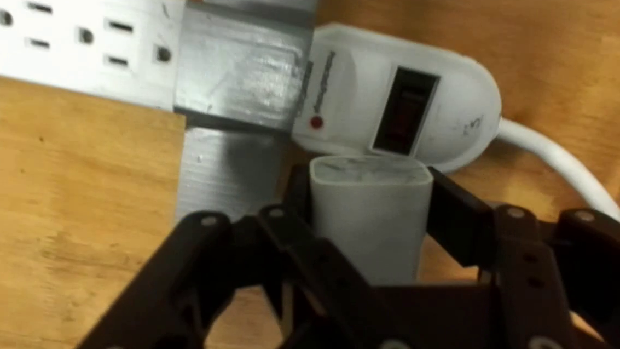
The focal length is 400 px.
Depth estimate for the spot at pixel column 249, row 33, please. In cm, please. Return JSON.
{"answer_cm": 14.7}
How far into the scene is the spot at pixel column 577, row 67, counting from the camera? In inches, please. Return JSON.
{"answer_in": 7.2}
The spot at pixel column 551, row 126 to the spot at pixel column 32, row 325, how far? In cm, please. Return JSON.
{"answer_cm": 29.5}
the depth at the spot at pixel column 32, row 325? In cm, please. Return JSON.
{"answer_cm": 22.6}
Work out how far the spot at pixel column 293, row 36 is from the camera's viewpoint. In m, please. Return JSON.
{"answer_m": 0.148}
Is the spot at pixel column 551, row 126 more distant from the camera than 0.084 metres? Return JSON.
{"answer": true}
